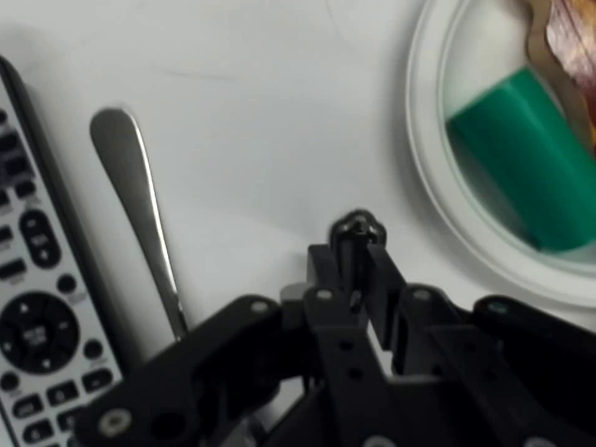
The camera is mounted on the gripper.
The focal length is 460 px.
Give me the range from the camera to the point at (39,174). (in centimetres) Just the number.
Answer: 15.3
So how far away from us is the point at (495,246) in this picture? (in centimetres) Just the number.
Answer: 17.1
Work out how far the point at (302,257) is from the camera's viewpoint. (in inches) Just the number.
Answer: 7.2
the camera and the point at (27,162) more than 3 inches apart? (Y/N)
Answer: Y
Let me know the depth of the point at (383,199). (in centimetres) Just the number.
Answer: 18.3
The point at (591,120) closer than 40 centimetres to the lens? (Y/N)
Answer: Y
